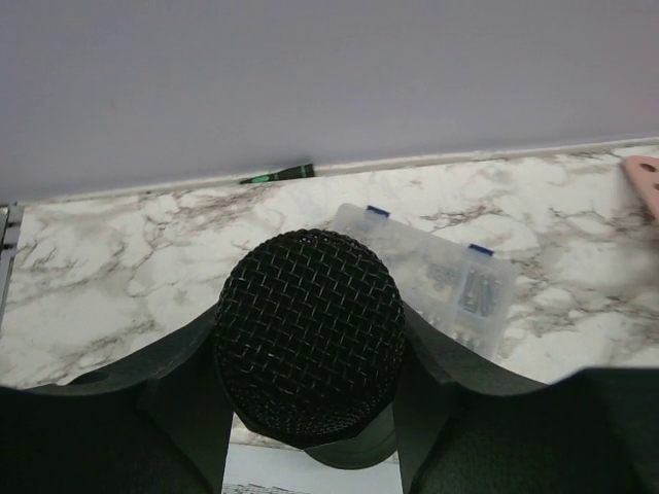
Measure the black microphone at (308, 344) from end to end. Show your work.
True size ≈ 5.7 cm
Edge pixels: (298, 448), (320, 230)
Size in the image = √((320 - 298)² + (448 - 230)²) = 219 px
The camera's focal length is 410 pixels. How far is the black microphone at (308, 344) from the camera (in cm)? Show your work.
Distance = focal length × true size / size in the image = 410 × 5.7 / 219 = 10.7 cm
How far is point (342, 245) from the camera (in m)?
0.11
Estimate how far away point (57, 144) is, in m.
0.43
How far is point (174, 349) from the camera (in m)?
0.09
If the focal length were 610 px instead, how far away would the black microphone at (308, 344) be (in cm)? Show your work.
Distance = focal length × true size / size in the image = 610 × 5.7 / 219 = 15.9 cm
